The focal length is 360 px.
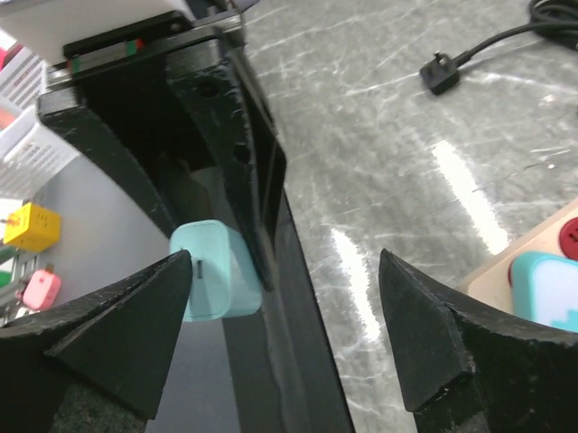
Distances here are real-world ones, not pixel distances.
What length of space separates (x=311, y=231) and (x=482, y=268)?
18.4 centimetres

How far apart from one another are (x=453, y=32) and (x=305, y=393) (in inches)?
17.26

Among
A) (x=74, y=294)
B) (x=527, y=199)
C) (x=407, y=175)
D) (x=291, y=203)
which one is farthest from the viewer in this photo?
(x=74, y=294)

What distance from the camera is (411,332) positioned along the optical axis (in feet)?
0.336

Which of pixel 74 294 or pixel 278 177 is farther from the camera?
pixel 74 294

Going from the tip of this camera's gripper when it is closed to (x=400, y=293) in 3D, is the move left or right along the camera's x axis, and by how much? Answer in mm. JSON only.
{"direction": "right", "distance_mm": 38}

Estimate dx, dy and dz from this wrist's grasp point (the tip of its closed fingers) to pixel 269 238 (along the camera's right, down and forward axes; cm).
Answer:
(-0.9, -0.6, 3.9)

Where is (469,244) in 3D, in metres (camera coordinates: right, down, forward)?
(0.161, 0.027, 0.329)

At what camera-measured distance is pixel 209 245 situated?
0.154 meters

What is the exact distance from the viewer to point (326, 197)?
0.419 metres

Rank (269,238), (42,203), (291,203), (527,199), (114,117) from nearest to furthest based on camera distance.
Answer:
(114,117)
(269,238)
(527,199)
(291,203)
(42,203)

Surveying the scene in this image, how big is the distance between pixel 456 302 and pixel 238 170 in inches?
3.97

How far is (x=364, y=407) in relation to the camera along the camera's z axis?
319 mm

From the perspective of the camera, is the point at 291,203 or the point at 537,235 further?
the point at 291,203

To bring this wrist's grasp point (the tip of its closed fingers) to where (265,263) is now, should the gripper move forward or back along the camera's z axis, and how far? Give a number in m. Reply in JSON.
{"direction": "forward", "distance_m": 0.030}

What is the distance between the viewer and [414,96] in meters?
0.414

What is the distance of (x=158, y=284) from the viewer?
0.378 feet

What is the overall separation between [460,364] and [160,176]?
0.466 feet

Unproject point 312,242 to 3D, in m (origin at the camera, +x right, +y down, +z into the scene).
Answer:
(0.018, 0.031, 0.406)

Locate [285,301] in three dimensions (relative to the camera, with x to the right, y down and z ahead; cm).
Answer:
(-1.1, 9.6, 39.0)

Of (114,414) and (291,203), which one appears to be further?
(291,203)

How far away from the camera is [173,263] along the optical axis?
128 millimetres

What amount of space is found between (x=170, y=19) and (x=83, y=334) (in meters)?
0.103

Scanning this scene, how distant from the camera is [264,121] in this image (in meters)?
0.178

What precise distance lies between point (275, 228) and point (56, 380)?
0.139 m

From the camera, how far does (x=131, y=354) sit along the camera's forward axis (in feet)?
0.319

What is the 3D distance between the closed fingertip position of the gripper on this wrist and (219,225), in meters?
0.032
